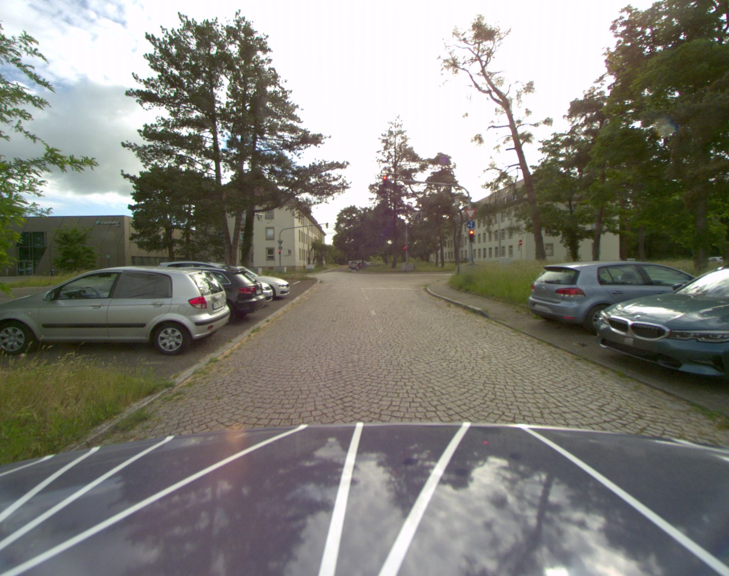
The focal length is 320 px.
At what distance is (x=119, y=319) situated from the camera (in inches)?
203

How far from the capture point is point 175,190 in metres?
19.7

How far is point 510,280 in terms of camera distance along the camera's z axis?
1183cm

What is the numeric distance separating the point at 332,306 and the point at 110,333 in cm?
754

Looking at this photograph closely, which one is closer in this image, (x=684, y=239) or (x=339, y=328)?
(x=339, y=328)

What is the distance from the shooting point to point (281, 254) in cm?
4434

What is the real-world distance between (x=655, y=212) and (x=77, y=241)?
59.1 meters

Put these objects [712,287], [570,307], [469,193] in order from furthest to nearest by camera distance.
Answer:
[469,193]
[570,307]
[712,287]

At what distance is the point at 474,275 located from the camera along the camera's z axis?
1447cm

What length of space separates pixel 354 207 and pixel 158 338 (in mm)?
60231

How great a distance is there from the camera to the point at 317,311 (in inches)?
429

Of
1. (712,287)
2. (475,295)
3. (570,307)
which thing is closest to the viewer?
(712,287)

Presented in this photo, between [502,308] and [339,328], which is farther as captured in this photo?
[502,308]

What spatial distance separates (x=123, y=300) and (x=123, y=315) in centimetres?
26

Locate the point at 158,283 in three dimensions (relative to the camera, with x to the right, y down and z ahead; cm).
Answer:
(-352, -8, 537)

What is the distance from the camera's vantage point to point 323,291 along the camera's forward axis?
60.8 ft

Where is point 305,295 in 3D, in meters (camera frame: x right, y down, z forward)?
(-3.05, 0.38, 16.40)

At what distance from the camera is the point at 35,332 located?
5.06 meters

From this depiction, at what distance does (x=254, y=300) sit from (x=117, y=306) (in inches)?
133

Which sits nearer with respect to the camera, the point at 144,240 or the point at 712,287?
the point at 712,287

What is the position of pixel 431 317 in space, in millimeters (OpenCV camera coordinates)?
(1953, 833, 9356)

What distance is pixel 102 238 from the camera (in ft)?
171

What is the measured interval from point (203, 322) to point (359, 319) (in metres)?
4.56
